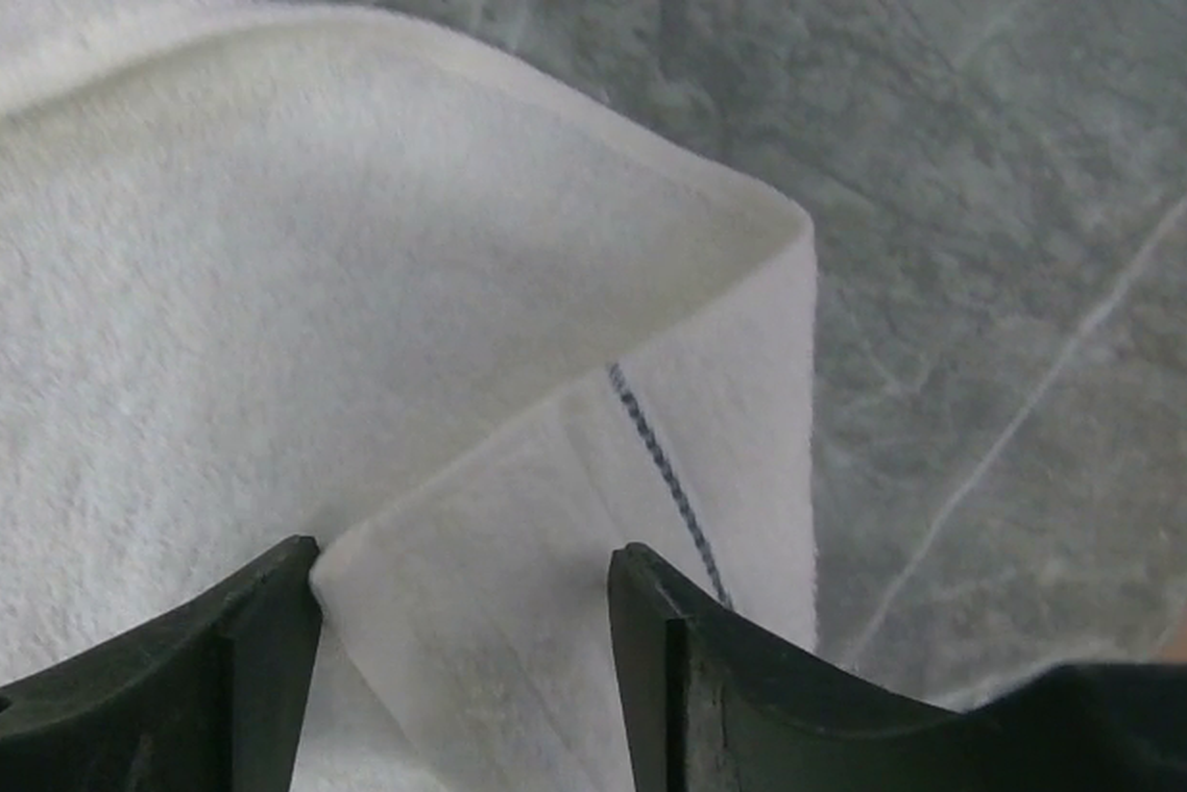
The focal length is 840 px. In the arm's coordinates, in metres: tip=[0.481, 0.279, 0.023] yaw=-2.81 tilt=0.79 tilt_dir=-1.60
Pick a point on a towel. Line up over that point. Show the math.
Towel: pixel (52, 346)
Going straight down, the gripper lands at: (464, 562)
Offset right in the image ≈ -0.066 m
Offset up in the image ≈ 0.039 m
Image right, in the arm's axes = (cos(yaw), sin(yaw)) = (cos(-2.81), sin(-2.81)) = (-0.946, -0.326)
Image up, in the arm's axes = (-sin(yaw), cos(yaw)) = (0.326, -0.946)
Move = offset right · image right + offset up · image up = -0.066 · (-0.946, -0.326) + 0.039 · (0.326, -0.946) = (0.075, -0.015) m
Target = tip + move = (0.481, 0.279) + (0.075, -0.015) = (0.556, 0.264) m
Distance to move = √(0.075² + (-0.015)²) = 0.076 m
Already lined up (within 0.02 m)? 0.076 ≥ 0.02, so no
